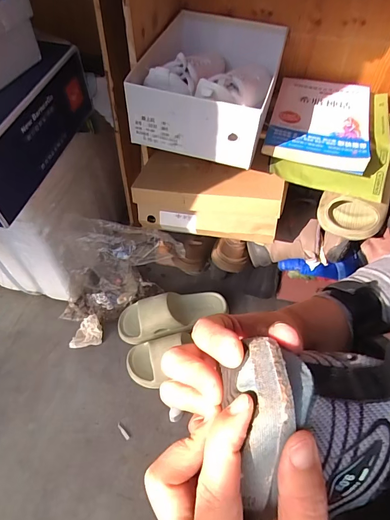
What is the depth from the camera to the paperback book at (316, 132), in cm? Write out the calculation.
Opposite edges: (262, 146), (370, 146)
Physical size across the line of sight ≈ 19.5 cm
Size in pixels = 370 − 262 = 108 px
Focal length ≈ 340 px
Distance = focal length × physical size ÷ size in pixels = 340 × 19.5 ÷ 108 = 61.4 cm
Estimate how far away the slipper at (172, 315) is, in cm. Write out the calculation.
Opposite edges: (117, 328), (225, 299)
Physical size across the line of sight ≈ 26.0 cm
Size in pixels = √((225 − 117)² + (328 − 299)²) = 112 px
Distance = focal length × physical size ÷ size in pixels = 340 × 26.0 ÷ 112 = 78.9 cm
